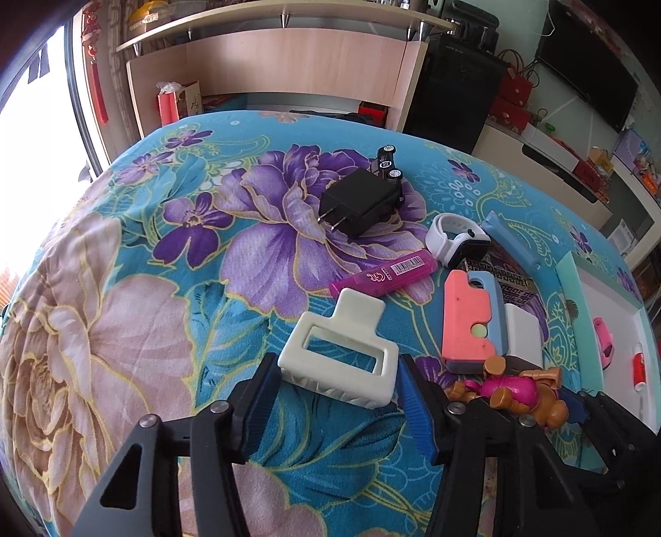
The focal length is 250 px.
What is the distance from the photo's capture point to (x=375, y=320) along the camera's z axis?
0.422ft

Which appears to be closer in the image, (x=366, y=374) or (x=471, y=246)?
(x=366, y=374)

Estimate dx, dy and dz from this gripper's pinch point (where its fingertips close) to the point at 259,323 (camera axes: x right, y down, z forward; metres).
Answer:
(-0.043, -0.017, 0.008)

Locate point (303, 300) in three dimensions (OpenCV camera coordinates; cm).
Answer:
(-1.9, 0.6, 15.2)

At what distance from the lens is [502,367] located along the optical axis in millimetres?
112

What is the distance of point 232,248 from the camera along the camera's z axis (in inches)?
6.53

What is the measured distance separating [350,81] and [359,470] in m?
1.427

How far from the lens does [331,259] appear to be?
0.172 meters

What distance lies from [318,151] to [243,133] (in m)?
0.109

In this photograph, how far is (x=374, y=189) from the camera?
185 mm

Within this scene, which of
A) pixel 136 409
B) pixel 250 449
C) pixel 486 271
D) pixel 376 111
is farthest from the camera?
pixel 376 111

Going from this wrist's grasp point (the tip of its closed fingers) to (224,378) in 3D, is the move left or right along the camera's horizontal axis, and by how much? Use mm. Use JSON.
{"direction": "left", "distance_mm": 57}

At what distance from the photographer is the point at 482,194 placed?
9.89 inches

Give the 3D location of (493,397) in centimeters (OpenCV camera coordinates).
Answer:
(8.1, 5.4, 10.3)

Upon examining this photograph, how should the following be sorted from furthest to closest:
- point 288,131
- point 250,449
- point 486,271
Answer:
point 288,131, point 486,271, point 250,449

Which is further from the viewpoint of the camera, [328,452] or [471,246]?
[471,246]

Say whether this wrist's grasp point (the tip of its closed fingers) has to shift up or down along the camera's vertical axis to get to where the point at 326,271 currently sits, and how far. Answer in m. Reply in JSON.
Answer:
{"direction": "up", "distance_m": 0.048}

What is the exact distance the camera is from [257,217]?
0.602 ft

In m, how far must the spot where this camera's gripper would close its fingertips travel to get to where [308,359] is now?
0.027

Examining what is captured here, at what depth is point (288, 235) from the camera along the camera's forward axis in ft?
0.582

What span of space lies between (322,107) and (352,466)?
164.0 centimetres

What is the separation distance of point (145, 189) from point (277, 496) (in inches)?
10.86

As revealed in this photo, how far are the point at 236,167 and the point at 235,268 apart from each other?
0.423 ft

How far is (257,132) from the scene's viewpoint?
0.875ft

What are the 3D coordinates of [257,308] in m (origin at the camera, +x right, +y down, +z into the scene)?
(-0.046, 0.010, 0.144)

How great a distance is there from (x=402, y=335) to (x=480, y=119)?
1260 mm

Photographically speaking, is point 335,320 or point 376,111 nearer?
point 335,320
